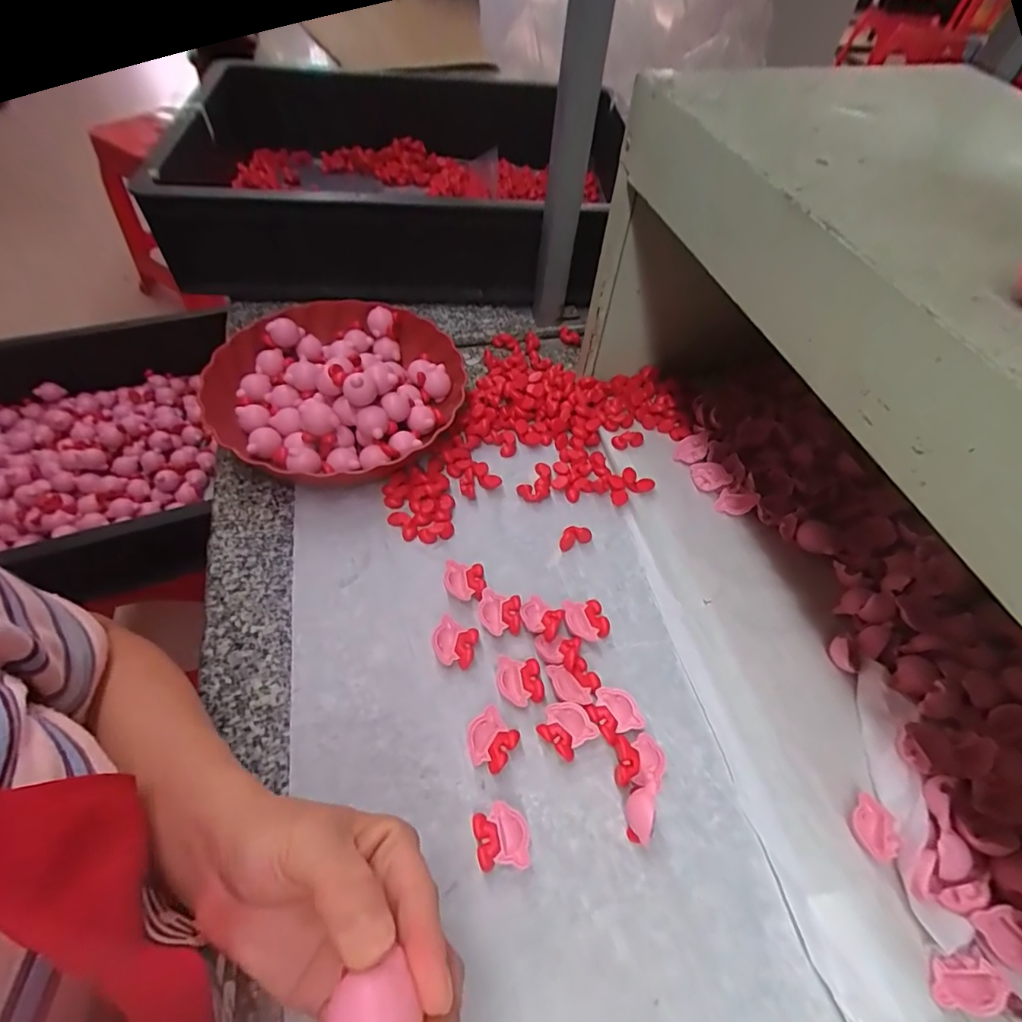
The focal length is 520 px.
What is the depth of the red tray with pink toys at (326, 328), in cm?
51.5
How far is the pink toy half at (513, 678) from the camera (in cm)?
38.6
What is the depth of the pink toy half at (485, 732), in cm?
36.2
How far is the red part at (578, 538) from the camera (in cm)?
46.8
